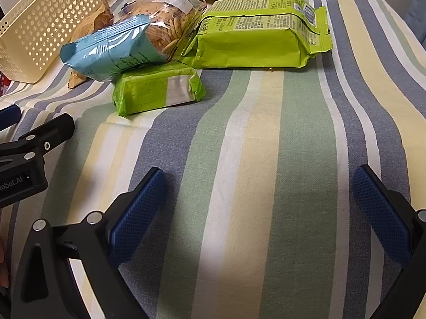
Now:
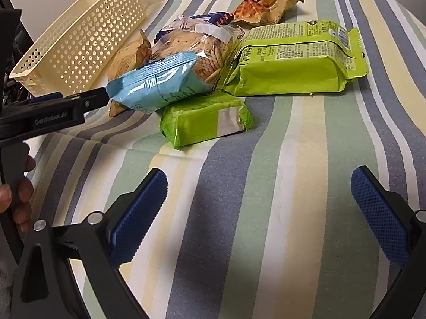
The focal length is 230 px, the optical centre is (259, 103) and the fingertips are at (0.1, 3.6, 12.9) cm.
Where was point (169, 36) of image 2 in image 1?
[132, 7]
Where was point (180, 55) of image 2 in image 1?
[134, 19]
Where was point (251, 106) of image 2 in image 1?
[207, 79]
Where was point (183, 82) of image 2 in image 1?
[134, 46]
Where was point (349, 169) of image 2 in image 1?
[303, 145]
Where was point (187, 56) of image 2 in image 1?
[140, 20]
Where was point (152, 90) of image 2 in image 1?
[103, 55]
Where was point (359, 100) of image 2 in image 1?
[321, 77]
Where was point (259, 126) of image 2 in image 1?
[212, 98]
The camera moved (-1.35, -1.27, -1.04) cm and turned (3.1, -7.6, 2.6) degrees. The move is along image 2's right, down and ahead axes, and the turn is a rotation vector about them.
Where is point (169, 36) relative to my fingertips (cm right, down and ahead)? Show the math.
Match in image 1: (132, 7)
Lens distortion: too large to triangulate
Estimated depth ≈ 25.5 cm
Right of the camera ≈ -10.9 cm
Down from the camera ≈ -8.1 cm
Offset = (right, down, depth) - fingertips = (-10.9, -8.1, 25.5) - (0.1, 3.6, 12.9) = (-11.0, -11.7, 12.6) cm
Would the fingertips close on that exact spot? no
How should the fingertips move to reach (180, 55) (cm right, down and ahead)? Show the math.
Match in image 1: (134, 19)
Lens distortion: too large to triangulate
Estimated depth ≈ 16.7 cm
Right of the camera ≈ -6.1 cm
Down from the camera ≈ -3.7 cm
Offset = (right, down, depth) - fingertips = (-6.1, -3.7, 16.7) - (0.1, 3.6, 12.9) = (-6.2, -7.3, 3.8) cm
Would the fingertips close on that exact spot? no
